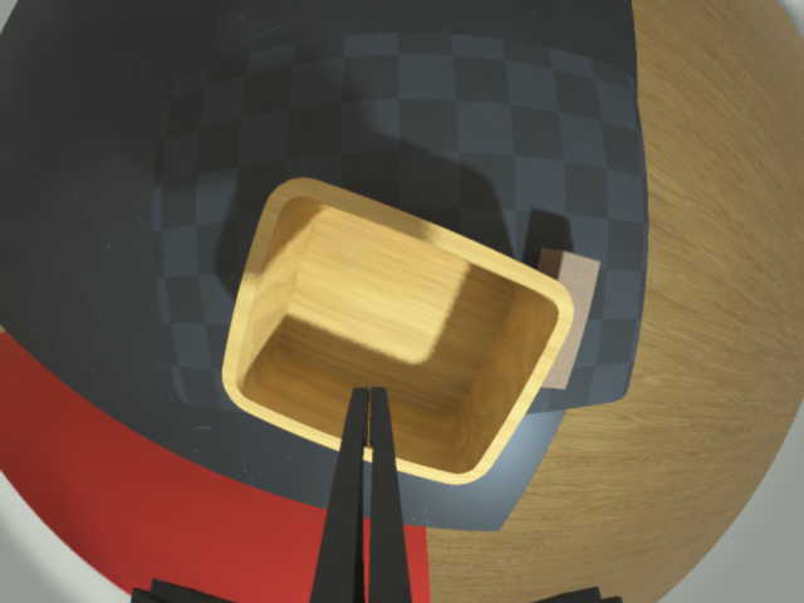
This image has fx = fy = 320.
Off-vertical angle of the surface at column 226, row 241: 90 degrees
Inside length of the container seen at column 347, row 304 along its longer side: 6 in
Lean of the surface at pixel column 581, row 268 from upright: 90 degrees
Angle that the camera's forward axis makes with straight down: 11 degrees
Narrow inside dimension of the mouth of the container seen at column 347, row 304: 4 in
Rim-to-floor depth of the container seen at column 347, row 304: 3 in
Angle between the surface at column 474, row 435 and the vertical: 0 degrees
